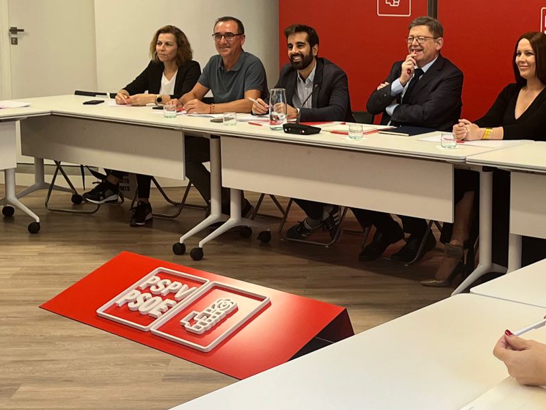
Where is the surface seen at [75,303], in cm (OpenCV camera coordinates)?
(-57, 28, 283)

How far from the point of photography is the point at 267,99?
6263 millimetres

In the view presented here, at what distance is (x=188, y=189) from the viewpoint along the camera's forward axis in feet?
21.6

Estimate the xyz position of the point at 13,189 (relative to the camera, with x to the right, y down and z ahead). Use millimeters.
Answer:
(-1637, -111, 6138)

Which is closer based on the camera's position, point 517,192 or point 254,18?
point 517,192

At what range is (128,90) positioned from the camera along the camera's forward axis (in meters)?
6.43

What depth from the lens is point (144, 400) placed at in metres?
3.41

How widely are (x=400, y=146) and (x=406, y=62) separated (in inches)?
38.7

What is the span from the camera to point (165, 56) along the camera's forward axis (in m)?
6.19

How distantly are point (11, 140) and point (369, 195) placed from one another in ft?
8.45

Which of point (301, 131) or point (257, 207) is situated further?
point (257, 207)

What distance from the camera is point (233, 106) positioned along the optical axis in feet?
19.2

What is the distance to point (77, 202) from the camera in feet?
21.5

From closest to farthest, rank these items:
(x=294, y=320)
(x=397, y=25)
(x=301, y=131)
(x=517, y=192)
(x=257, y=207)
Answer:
1. (x=294, y=320)
2. (x=517, y=192)
3. (x=301, y=131)
4. (x=257, y=207)
5. (x=397, y=25)

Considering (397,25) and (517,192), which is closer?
(517,192)

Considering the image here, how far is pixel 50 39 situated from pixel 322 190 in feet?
13.0

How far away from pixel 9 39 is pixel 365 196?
14.3ft

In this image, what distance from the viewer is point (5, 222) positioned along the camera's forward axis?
6.20 m

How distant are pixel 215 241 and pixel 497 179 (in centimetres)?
191

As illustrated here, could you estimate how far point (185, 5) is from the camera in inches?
300

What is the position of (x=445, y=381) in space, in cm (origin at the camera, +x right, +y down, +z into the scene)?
(33, 33, 173)

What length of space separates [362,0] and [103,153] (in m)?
2.43

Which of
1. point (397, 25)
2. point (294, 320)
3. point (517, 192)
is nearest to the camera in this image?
point (294, 320)
